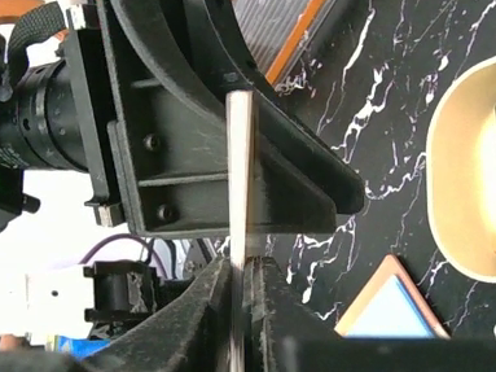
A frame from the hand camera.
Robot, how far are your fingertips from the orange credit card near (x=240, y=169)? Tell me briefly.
Something like 3.1 centimeters.

